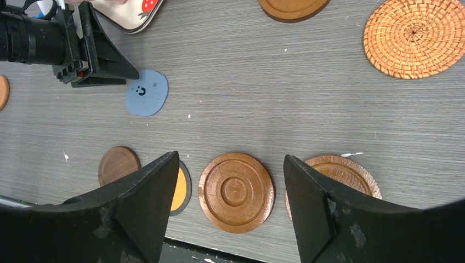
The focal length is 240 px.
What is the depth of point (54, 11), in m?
0.32
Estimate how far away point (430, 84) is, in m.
0.27
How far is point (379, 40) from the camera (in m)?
0.29
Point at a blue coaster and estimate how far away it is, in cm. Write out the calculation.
Location: (147, 90)
Opposite edges: (136, 115), (157, 72)
Size in pixels = √((157 - 136)² + (115 - 72)²) = 48 px
Physical size ≈ 8.2 cm
Depth = focal length · physical size / size in pixels = 240 · 8.2 / 48 = 41.0 cm
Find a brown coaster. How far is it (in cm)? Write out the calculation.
Location: (236, 190)
Opposite edges: (208, 164), (264, 221)
Size in pixels = √((264 - 208)² + (221 - 164)²) = 80 px
Physical size ≈ 10.9 cm
Depth = focal length · physical size / size in pixels = 240 · 10.9 / 80 = 32.7 cm
